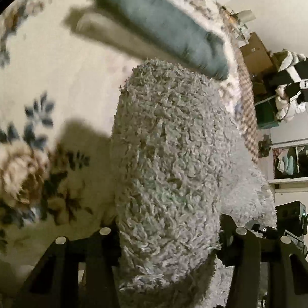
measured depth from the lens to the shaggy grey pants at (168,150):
7.7 centimeters
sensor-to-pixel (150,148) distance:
7.9 centimeters
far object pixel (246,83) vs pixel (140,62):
Pixel (246,83)
